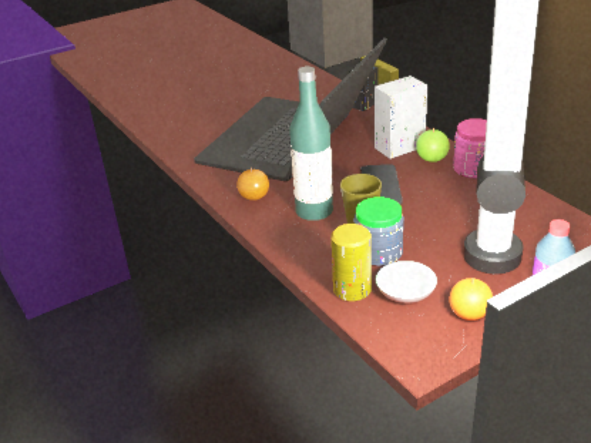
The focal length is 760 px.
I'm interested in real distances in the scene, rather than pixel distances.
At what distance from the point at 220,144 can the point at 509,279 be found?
76.7 centimetres

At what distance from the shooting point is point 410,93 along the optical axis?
1633 mm

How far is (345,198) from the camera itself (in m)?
1.433

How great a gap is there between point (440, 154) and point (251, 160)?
418 mm

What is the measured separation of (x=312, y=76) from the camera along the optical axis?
136.7 centimetres

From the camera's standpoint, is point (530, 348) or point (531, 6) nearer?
point (530, 348)

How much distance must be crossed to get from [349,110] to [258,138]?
0.248 meters

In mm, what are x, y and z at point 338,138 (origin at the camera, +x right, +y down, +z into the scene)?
(101, -194, 1786)

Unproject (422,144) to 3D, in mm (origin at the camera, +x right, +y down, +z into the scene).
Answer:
(275, -167, 1640)

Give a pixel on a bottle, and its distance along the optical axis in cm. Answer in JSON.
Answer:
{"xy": [311, 153], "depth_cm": 142.3}

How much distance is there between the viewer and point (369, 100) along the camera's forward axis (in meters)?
1.901

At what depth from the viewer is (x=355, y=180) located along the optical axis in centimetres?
147.3

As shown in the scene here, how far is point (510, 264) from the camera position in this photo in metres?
1.318

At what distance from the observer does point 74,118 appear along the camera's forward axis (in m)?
2.468

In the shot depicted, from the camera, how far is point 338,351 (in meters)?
2.478

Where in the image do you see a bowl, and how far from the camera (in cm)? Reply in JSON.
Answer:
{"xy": [406, 281], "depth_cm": 132.4}

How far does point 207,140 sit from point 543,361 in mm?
1073

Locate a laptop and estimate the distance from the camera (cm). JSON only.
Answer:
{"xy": [271, 123], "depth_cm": 184.7}

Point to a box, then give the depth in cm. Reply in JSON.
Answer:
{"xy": [399, 116], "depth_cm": 164.7}
